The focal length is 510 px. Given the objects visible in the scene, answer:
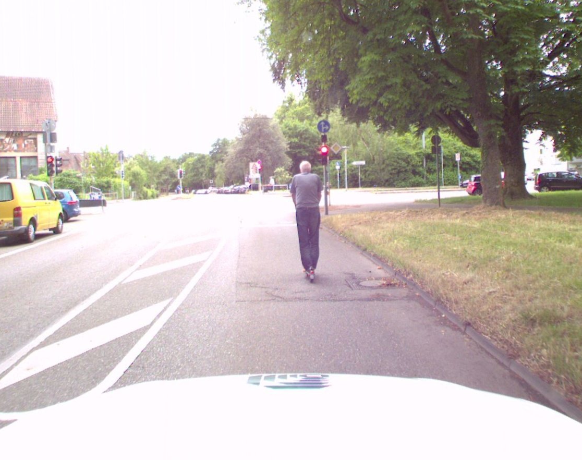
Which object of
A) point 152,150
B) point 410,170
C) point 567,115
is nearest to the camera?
point 567,115

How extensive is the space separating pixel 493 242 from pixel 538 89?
15.0 metres

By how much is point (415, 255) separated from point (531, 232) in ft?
8.84

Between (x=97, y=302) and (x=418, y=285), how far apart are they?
4.35 m

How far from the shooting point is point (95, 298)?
7081 mm

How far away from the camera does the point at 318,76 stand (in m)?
18.2

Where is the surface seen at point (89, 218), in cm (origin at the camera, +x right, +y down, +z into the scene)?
(-1064, -63, 2639)

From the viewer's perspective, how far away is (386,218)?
15.1m

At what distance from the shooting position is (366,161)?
55284mm

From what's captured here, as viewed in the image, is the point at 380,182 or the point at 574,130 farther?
the point at 380,182

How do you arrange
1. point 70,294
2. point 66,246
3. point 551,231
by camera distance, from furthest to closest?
point 66,246
point 551,231
point 70,294

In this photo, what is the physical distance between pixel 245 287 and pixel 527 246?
4536 millimetres

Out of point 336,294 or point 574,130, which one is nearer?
point 336,294

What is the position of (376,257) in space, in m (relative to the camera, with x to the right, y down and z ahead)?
(1.63, 0.49, 9.86)

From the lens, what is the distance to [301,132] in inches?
2767

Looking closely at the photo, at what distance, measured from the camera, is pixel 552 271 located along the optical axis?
250 inches

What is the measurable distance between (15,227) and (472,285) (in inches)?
522

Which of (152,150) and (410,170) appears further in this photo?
(152,150)

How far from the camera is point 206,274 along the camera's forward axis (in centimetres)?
873

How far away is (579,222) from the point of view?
1104 centimetres

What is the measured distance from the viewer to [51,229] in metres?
17.9

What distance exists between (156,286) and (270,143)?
55695 mm

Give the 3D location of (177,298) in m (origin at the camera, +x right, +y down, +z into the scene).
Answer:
(-1.57, 0.90, 7.03)
